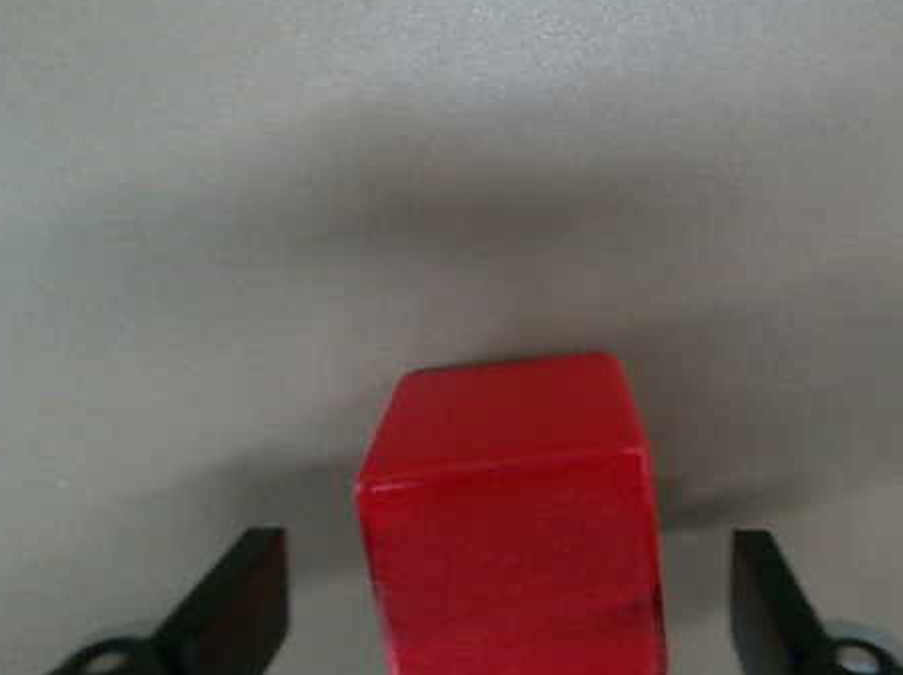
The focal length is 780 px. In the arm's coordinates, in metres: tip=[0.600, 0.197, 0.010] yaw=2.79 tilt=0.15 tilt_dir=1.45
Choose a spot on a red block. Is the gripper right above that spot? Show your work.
Red block: pixel (505, 499)
Spot straight below the gripper: (510, 550)
Gap right in the picture ≈ 0.001 m
Gap up in the picture ≈ 0.027 m
Picture right, in the arm's axes = (cos(yaw), sin(yaw)) = (cos(2.79), sin(2.79)) = (-0.939, 0.344)
Picture up, in the arm's axes = (-sin(yaw), cos(yaw)) = (-0.344, -0.939)
Move = gap right × picture right + gap up × picture up = 0.001 × (-0.939, 0.344) + 0.027 × (-0.344, -0.939) = (-0.010, -0.025) m
Goal = tip + move = (0.600, 0.197) + (-0.010, -0.025) = (0.590, 0.172) m
Length of the move = √((-0.010)² + (-0.025)²) = 0.027 m
Lined up (within 0.02 m)? 0.027 ≥ 0.02, so no
